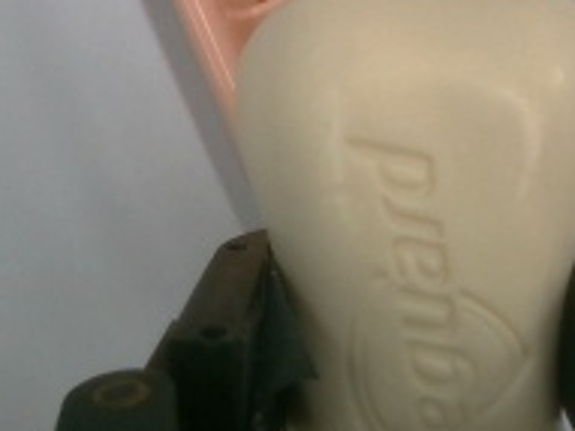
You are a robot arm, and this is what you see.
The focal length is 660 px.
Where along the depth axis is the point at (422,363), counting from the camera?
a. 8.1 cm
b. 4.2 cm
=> a
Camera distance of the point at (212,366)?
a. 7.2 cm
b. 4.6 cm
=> a
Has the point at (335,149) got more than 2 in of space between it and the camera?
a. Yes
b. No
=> a
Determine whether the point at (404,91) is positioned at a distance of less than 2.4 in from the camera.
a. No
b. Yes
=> a
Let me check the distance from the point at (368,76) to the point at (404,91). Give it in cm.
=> 0.5 cm
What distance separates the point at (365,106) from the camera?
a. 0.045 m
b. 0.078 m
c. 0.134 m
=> b
